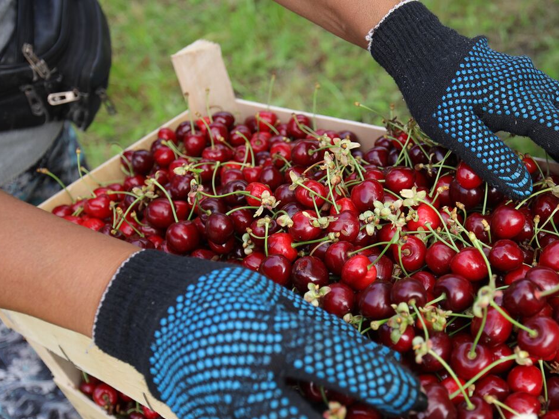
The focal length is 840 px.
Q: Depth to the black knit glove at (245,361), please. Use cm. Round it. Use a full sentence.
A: The black knit glove at (245,361) has a depth from the camera of 44cm.
